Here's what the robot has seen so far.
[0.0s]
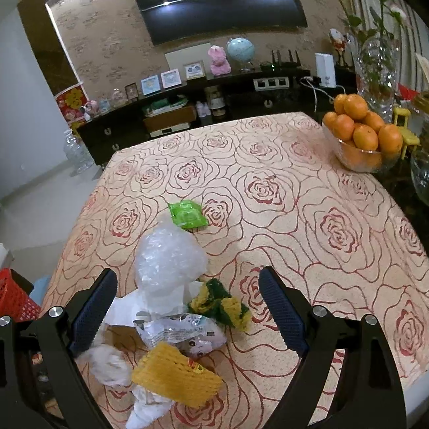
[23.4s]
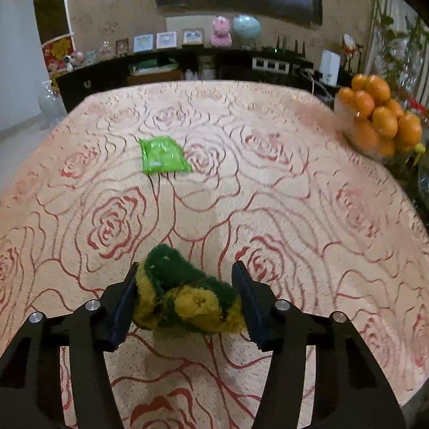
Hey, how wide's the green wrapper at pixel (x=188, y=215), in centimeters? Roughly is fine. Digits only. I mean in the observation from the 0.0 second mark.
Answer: 5
